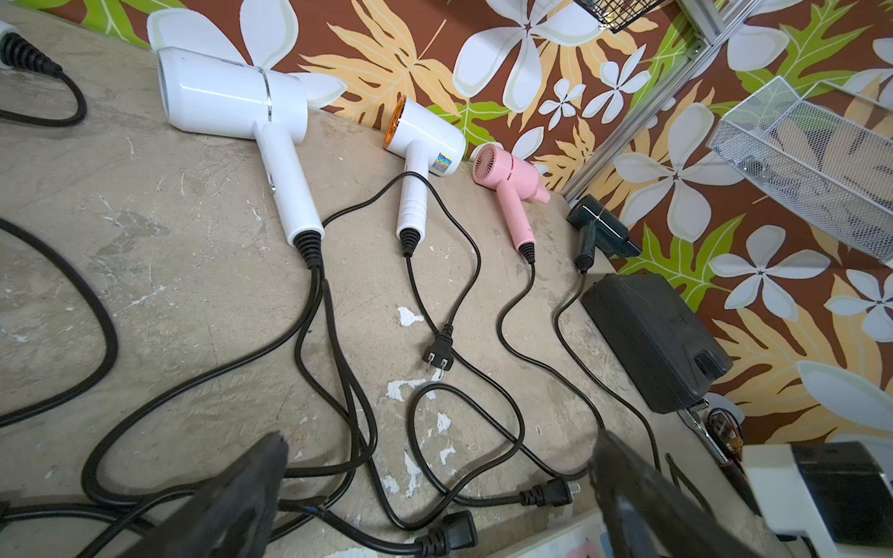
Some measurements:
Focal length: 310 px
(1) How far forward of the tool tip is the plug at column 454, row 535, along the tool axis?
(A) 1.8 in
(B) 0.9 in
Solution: (A) 1.8 in
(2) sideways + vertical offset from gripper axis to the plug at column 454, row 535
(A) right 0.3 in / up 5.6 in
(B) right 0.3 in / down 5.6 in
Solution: (B) right 0.3 in / down 5.6 in
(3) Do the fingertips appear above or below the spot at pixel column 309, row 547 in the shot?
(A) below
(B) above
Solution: (B) above
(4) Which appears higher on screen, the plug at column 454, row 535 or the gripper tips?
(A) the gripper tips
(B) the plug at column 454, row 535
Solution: (A) the gripper tips
